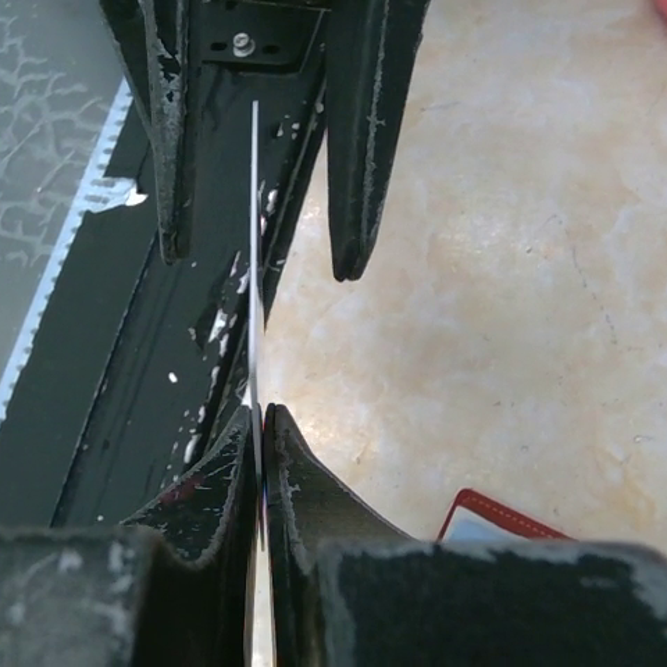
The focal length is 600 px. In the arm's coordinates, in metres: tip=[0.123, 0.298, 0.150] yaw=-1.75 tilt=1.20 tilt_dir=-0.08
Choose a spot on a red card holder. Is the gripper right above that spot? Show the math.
Red card holder: at (481, 520)
Where the gripper would land: (344, 474)
Offset right in the picture ~ 0.058 m
Offset up in the picture ~ -0.022 m
Picture right, in the arm's axes = (cos(yaw), sin(yaw)) = (cos(-1.75), sin(-1.75)) = (-0.178, -0.984)
Picture up, in the arm's axes = (-sin(yaw), cos(yaw)) = (0.984, -0.178)
Move = offset right * picture right + offset up * picture up = 0.058 * (-0.178, -0.984) + (-0.022) * (0.984, -0.178) = (-0.032, -0.053) m
New position = tip + move = (0.123, 0.298) + (-0.032, -0.053) = (0.091, 0.245) m
Length of the move = sqrt((-0.032)**2 + (-0.053)**2) = 0.062 m
Lined up (within 0.02 m)? 0.062 >= 0.02, so no
